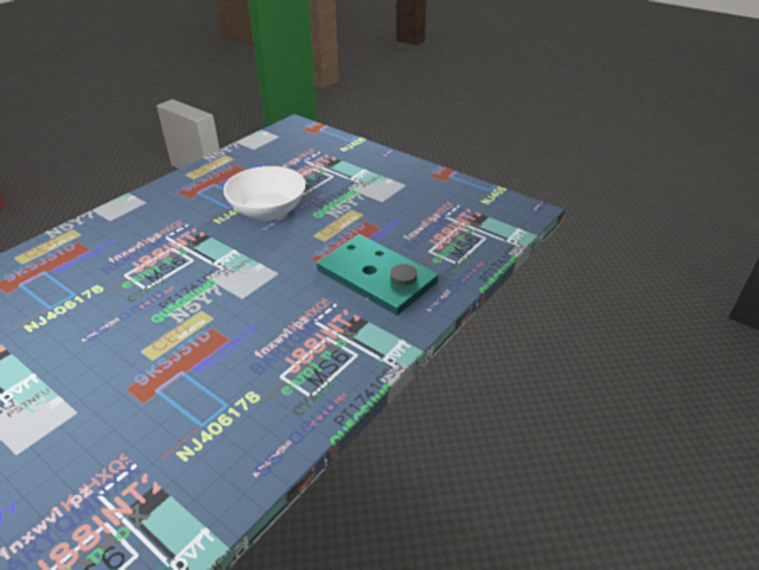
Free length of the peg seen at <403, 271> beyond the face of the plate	0.4 inches
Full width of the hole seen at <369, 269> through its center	0.9 inches
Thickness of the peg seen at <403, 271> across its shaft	1.6 inches
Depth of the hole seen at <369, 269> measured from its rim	0.5 inches
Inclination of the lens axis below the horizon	40°
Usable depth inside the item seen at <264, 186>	1.6 inches
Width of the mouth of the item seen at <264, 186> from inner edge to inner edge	5.3 inches
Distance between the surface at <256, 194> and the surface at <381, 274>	13.2 inches
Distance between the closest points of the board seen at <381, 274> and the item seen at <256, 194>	5.0 inches
